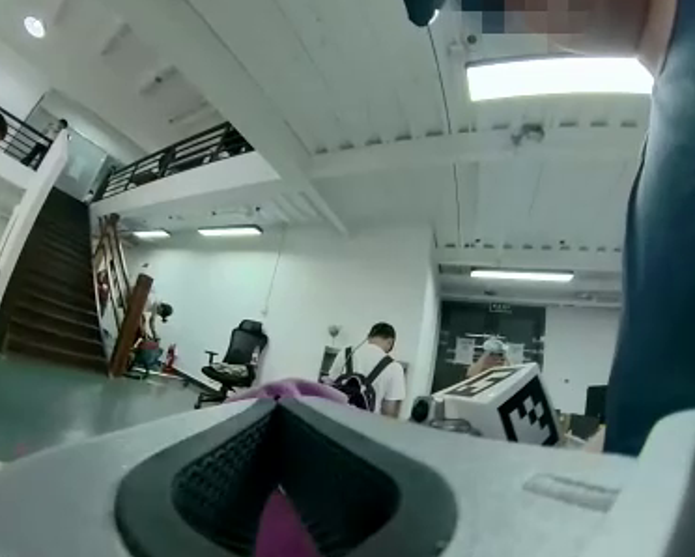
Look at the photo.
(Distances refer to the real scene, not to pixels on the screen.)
Going straight from pixel (131,387) to pixel (118,142) covers 7.2 meters.
Of pixel (430,279) and pixel (195,28), nearest the camera position is pixel (195,28).
The photo places pixel (273,363) at a depth of 3.3 meters.
In this photo, of pixel (118,142) and pixel (131,387), the one closer to the camera is pixel (131,387).
The estimated depth of pixel (109,191) from the camera is 4.9 meters.
Taking depth into account, pixel (200,180) and pixel (109,191) are 4.2 meters apart.
The camera depth at pixel (200,180) is 3.0 meters.
